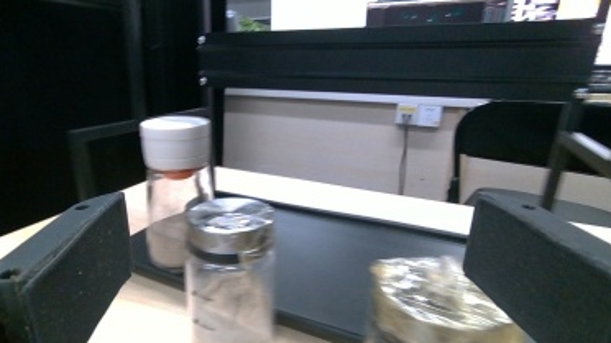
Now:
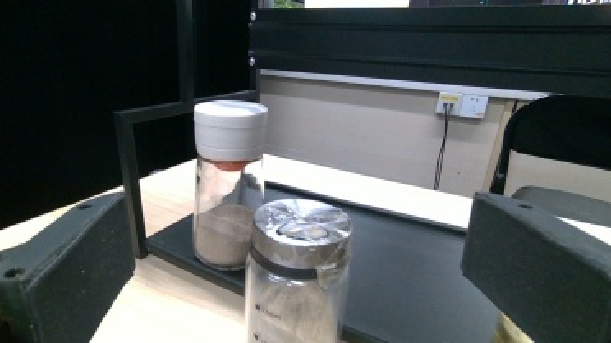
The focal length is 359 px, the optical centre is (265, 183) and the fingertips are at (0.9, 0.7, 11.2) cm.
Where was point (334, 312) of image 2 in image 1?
[264, 294]
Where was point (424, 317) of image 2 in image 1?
[363, 300]
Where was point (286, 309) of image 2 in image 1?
[226, 298]
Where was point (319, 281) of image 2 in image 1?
[243, 264]
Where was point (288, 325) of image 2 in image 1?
[229, 312]
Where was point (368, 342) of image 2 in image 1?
[306, 324]
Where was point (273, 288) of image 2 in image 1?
[215, 280]
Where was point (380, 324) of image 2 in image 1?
[319, 308]
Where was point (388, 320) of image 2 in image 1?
[327, 305]
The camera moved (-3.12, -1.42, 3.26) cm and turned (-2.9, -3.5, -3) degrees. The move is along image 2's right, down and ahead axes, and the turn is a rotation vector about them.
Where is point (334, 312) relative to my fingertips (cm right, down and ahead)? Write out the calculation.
Match in image 1: (264, 294)
Lens distortion: small
With the camera's turn undone = (264, 294) rotated by (2.9, 3.5, 3) degrees = (281, 275)
Shift in x = 281 - 334 = -53 px
Pixels from centre = 281 - 265 = 16 px
Depth = (focal length * move right - pixels from centre * move ahead) / shift = (359 * (-3.12) - 16 * 3.26) / (-53) = (-1120.08 - 52.16) / (-53) = -1172.24 / (-53) = 22.1 cm
Right of the camera = (x - centre x) * depth / focal length = (334 - 265) * 22.1 / 359 = 4.2 cm
Down from the camera = (y - centre y) * depth / focal length = (312 - 183) * 22.1 / 359 = 7.9 cm
Offset = (right, down, depth) - fingertips = (4.2, 7.9, 22.1) - (0.9, 0.7, 11.2) = (3.3, 7.2, 10.9) cm
Between the fingers? no
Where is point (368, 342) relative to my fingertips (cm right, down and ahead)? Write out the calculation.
Match in image 1: (306, 324)
Lens distortion: small
With the camera's turn undone = (306, 324) rotated by (2.9, 3.5, 3) degrees = (321, 307)
Shift in x = 321 - 368 = -47 px
Pixels from centre = 321 - 265 = 56 px
Depth = (focal length * move right - pixels from centre * move ahead) / shift = (359 * (-3.12) - 56 * 3.26) / (-47) = (-1120.08 - 182.56) / (-47) = -1302.64 / (-47) = 27.7 cm
Right of the camera = (x - centre x) * depth / focal length = (368 - 265) * 27.7 / 359 = 7.9 cm
Down from the camera = (y - centre y) * depth / focal length = (342 - 183) * 27.7 / 359 = 12.3 cm
Offset = (right, down, depth) - fingertips = (7.9, 12.3, 27.7) - (0.9, 0.7, 11.2) = (7.0, 11.6, 16.5) cm
Between the fingers? no
